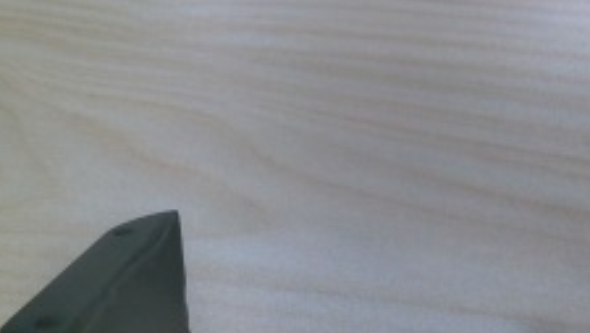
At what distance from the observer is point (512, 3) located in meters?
0.166

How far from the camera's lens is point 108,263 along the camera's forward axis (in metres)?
0.080

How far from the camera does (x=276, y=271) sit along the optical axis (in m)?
0.130

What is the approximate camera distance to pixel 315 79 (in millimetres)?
160

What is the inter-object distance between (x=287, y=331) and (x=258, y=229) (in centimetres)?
2.6

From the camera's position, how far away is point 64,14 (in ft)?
0.619

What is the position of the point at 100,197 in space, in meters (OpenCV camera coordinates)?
(-0.048, 0.008, 0.148)

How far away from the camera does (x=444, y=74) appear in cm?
15.5

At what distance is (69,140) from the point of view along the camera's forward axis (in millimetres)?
160

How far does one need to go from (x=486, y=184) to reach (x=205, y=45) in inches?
3.57

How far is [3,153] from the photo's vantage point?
160mm

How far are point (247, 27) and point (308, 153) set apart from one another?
0.050m

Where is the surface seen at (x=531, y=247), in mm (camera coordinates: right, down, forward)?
(54, 18, 124)

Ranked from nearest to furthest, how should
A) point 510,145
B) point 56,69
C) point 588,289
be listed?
point 588,289, point 510,145, point 56,69

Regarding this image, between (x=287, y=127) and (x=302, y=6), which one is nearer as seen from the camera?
(x=287, y=127)

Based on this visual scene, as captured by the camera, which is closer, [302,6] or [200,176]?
[200,176]

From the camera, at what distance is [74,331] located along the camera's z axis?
6.6cm

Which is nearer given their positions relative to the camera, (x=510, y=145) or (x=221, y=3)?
(x=510, y=145)

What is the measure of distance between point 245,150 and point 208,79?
28mm

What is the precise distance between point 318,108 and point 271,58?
23mm

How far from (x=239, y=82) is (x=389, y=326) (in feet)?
0.265

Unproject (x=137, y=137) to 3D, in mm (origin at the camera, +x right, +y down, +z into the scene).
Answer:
(-41, -7, 157)

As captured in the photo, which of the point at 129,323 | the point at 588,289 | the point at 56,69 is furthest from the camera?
the point at 56,69
